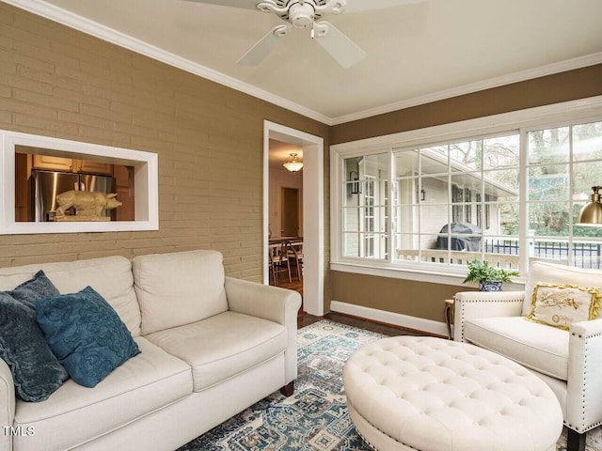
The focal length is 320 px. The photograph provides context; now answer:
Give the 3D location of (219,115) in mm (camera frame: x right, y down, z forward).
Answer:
(-776, -1054, 3090)

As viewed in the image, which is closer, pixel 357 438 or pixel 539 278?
pixel 357 438

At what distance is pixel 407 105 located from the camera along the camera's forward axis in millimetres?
3715

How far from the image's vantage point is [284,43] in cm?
246

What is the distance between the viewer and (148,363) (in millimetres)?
1649

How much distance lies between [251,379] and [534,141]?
3.24m

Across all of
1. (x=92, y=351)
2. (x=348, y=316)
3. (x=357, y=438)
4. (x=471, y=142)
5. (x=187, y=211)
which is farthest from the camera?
(x=348, y=316)

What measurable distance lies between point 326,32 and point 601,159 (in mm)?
2644

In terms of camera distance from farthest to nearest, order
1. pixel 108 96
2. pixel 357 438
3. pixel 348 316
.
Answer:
pixel 348 316
pixel 108 96
pixel 357 438

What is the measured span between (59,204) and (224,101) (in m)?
1.66

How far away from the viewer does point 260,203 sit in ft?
11.5

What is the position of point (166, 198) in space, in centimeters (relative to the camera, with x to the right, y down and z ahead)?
(-112, -22, 269)

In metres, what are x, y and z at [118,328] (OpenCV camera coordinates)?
(-0.96, 0.54, 1.71)

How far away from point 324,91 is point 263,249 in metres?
1.81

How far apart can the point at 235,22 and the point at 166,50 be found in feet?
2.49

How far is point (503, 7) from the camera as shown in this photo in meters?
2.06

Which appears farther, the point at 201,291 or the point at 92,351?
the point at 201,291

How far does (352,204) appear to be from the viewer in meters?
4.39

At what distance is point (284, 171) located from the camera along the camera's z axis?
937 centimetres

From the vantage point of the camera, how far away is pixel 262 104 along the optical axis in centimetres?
350

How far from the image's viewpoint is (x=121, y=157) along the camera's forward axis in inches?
94.6

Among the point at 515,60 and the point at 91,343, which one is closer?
the point at 91,343

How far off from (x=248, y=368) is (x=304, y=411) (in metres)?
0.50
